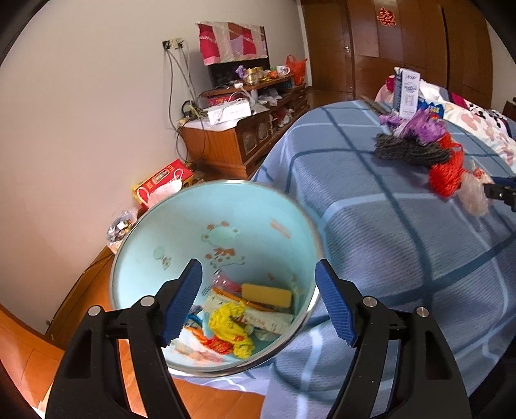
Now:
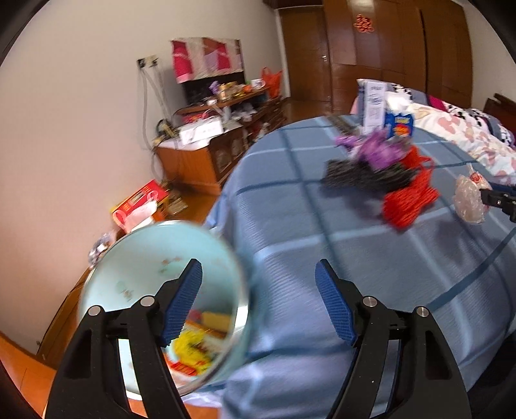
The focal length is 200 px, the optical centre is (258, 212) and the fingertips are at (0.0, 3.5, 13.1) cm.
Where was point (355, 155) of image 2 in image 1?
[403, 130]
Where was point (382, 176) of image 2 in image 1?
[427, 151]
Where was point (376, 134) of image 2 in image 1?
[422, 112]
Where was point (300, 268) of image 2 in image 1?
[373, 219]
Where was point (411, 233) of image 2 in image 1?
[453, 202]
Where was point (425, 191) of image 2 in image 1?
[460, 170]
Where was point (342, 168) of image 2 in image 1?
[393, 140]
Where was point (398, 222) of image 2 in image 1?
[443, 191]
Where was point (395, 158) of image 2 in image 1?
[440, 133]
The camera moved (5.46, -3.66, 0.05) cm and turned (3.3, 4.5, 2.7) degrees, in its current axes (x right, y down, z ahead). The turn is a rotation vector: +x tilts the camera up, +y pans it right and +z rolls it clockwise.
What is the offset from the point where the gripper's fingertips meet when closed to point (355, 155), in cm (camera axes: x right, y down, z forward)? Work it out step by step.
Match in image 1: (403, 130)
Lens distortion: too large to triangulate
Estimated depth: about 23.7 cm
Right of the camera: about 13.0 cm
Down from the camera: about -7.6 cm
From the fingertips = (right, down, depth) - fingertips = (13.0, -7.6, 23.7) - (0.0, 3.5, 13.1) = (13.0, -11.1, 10.6) cm
Between the fingers? no
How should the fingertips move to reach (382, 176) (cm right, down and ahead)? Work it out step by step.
Match in image 1: (427, 151)
Lens distortion: too large to triangulate
Estimated depth: about 21.2 cm
Right of the camera: about 15.6 cm
Down from the camera: about -4.5 cm
From the fingertips = (right, down, depth) - fingertips = (15.6, -4.5, 21.2) - (0.0, 3.5, 13.1) = (15.6, -8.0, 8.1) cm
Between the fingers? no
